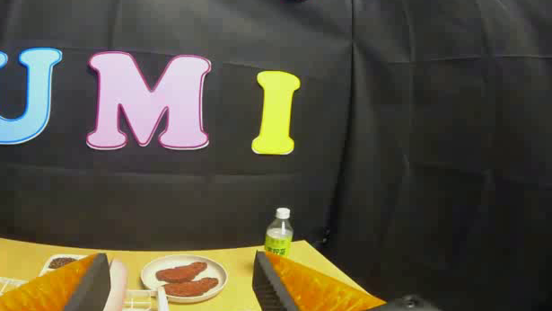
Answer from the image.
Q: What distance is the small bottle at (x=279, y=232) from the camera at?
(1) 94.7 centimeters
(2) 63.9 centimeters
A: (2) 63.9 centimeters
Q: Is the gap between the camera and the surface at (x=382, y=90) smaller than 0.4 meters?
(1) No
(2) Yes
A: (1) No
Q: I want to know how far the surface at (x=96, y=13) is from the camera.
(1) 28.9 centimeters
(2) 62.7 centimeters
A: (2) 62.7 centimeters
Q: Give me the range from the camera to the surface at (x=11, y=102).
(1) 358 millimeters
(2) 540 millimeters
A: (2) 540 millimeters
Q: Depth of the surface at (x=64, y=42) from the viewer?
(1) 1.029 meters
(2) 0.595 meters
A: (2) 0.595 meters
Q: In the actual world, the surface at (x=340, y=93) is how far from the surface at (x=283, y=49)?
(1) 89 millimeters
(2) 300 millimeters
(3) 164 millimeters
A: (2) 300 millimeters
